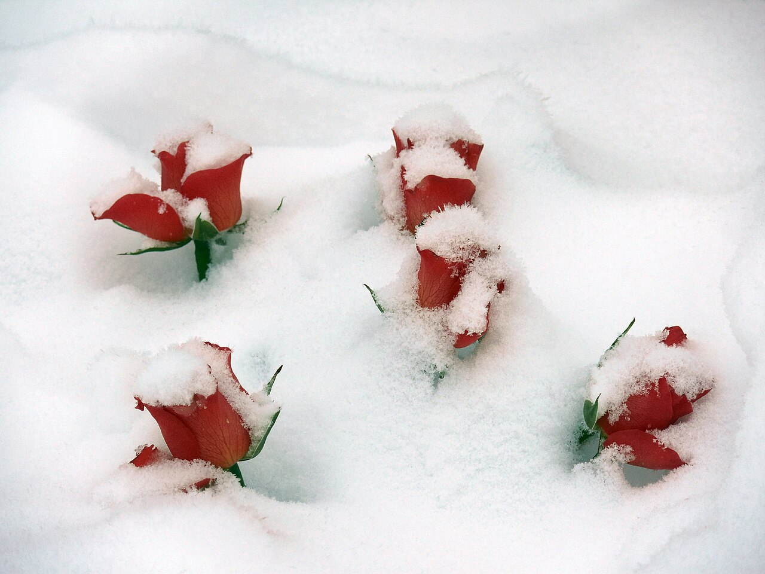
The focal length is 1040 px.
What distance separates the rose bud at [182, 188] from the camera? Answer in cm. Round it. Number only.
43
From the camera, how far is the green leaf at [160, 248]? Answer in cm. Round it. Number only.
42
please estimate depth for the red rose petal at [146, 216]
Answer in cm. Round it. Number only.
42
